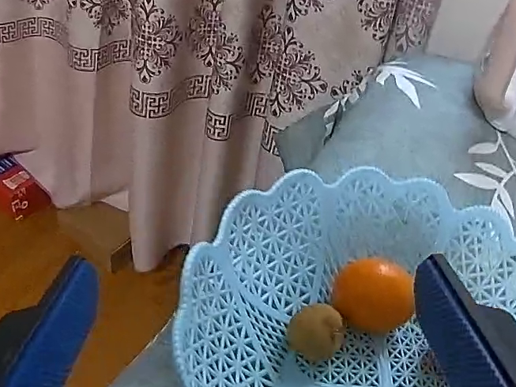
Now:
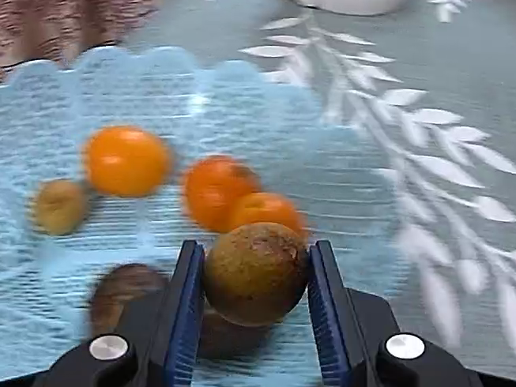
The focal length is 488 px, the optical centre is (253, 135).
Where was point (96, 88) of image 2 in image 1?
[352, 207]
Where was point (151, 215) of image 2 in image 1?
[391, 352]
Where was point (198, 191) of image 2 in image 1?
hidden
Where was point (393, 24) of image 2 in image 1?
out of view
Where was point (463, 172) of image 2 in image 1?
out of view
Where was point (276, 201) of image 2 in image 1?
out of view
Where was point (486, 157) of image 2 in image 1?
out of view
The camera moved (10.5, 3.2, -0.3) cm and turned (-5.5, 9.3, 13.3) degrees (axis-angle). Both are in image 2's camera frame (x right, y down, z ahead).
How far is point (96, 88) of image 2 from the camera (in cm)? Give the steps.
Same point in image 1: (352, 207)
Lens distortion: too large to triangulate
Depth ≈ 26.8 cm
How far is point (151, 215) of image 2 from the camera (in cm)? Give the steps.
Same point in image 1: (391, 352)
Lens distortion: too large to triangulate
Depth ≈ 24.6 cm
